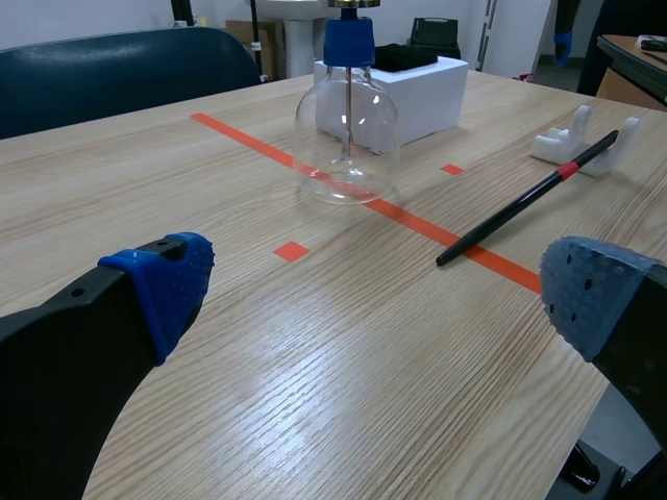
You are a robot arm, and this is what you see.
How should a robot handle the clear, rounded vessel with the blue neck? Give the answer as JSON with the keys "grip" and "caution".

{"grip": "hold it gently and steadily by the blue neck", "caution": "it looks fragile, so avoid squeezing or knocking it"}

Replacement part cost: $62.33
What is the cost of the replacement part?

The replacement part costs $62.33.

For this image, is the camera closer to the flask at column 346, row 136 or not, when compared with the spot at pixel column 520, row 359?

No.

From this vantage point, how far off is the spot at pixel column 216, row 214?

0.346m.

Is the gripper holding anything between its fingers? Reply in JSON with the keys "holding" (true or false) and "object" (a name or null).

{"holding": false, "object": null}

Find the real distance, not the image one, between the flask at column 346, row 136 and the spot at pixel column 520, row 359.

0.206m.

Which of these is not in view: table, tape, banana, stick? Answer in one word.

Banana

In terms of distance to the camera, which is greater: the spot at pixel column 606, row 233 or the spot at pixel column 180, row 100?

The spot at pixel column 180, row 100.

